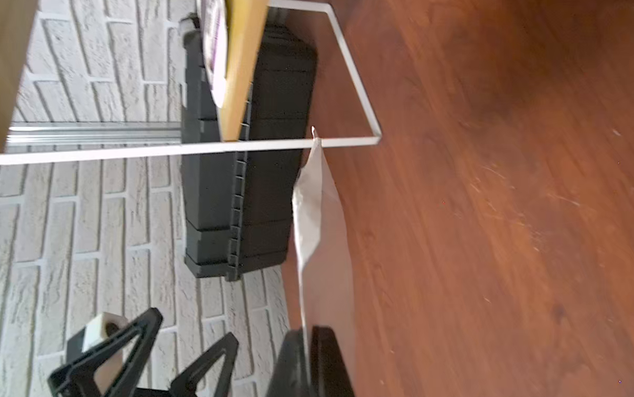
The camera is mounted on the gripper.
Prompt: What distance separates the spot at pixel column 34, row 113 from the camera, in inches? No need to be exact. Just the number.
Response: 28

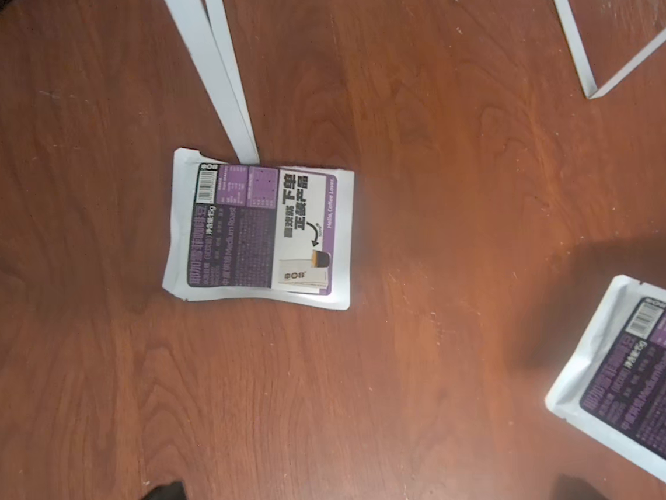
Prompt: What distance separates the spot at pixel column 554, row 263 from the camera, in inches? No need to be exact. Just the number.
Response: 11

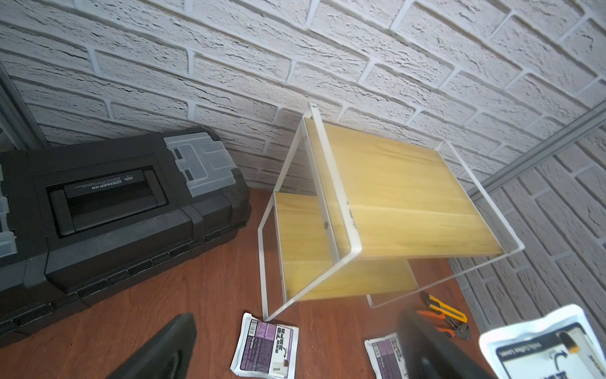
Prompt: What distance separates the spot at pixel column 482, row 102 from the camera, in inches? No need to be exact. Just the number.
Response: 20

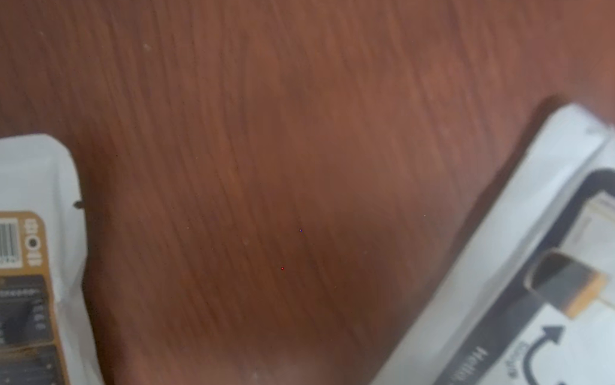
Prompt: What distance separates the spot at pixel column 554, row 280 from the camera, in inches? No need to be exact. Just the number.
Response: 4

